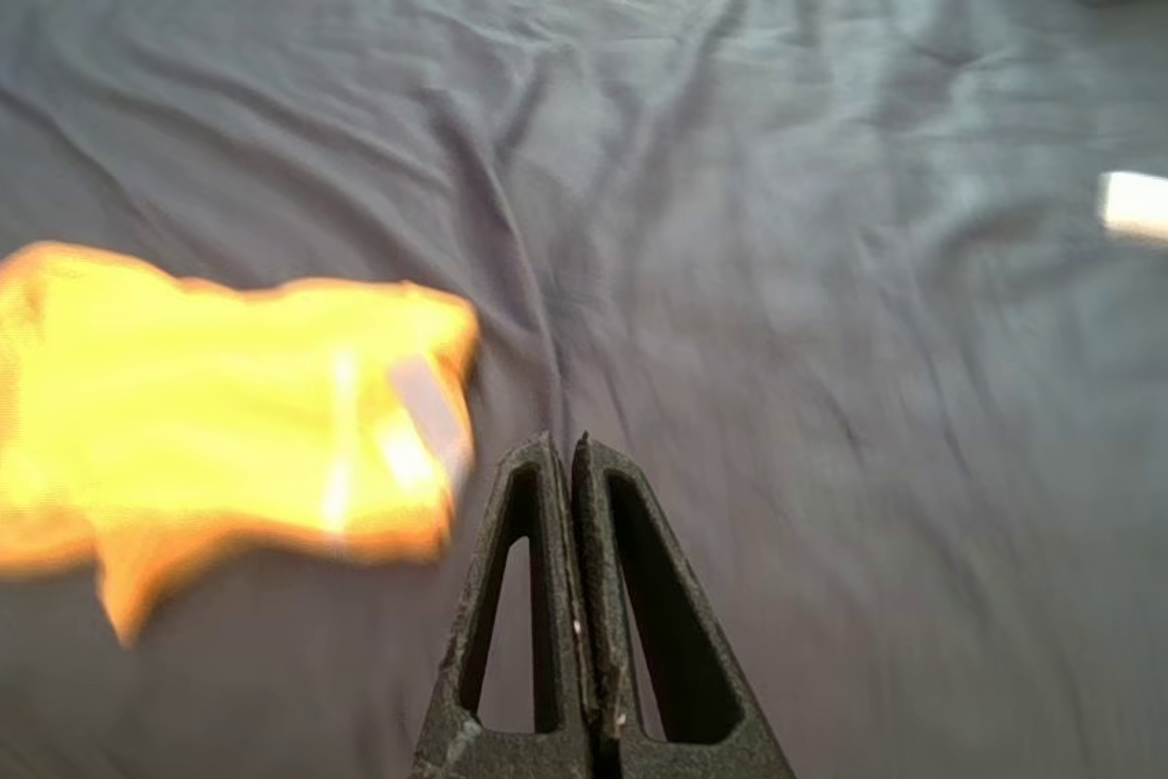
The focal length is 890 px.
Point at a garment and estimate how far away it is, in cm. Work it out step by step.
Pixel: (154, 412)
Opposite edges: (140, 631), (179, 278)
Span in pixels = sqrt((179 - 140)**2 + (631 - 278)**2) = 355 px
Physical span ~ 19.9 cm
Distance from the camera = focal length * physical span / span in pixels = 890 * 19.9 / 355 = 49.9 cm
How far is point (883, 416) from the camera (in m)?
0.48
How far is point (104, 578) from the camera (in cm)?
44.4
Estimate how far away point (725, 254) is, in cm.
57.5
